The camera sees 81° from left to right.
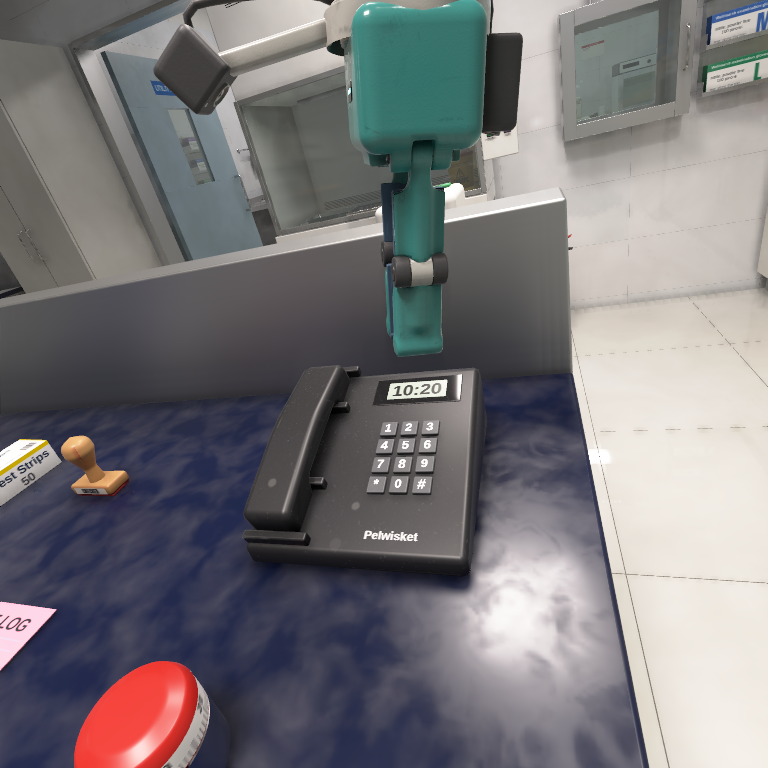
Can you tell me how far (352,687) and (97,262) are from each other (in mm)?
3324

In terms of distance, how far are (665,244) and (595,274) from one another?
37.1 cm

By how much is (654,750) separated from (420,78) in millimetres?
1206

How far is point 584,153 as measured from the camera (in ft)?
7.735

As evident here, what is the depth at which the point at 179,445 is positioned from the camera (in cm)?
60.4

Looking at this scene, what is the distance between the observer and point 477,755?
235mm

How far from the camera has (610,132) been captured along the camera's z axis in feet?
7.496

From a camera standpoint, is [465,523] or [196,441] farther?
[196,441]

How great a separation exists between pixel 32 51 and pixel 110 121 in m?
0.469

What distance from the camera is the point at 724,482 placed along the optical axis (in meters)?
1.393

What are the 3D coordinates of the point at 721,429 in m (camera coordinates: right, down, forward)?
(1.198, 0.162, 1.594)

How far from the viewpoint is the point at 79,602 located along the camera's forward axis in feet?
1.293

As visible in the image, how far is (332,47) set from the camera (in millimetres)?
204

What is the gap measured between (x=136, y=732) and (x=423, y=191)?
0.965 ft

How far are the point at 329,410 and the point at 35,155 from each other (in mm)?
3176

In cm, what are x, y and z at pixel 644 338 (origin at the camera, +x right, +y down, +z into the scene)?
(131.9, -23.0, 227.5)

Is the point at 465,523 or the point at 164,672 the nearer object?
the point at 164,672

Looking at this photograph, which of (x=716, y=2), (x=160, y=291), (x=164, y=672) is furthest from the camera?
(x=716, y=2)

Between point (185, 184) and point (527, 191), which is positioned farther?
point (185, 184)

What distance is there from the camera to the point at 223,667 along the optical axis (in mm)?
310

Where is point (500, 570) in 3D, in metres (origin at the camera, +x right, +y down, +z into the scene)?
(0.085, 0.136, 0.327)

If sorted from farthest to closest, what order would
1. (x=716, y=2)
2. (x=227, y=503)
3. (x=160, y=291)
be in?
(x=716, y=2), (x=160, y=291), (x=227, y=503)

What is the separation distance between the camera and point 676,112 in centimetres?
207.9
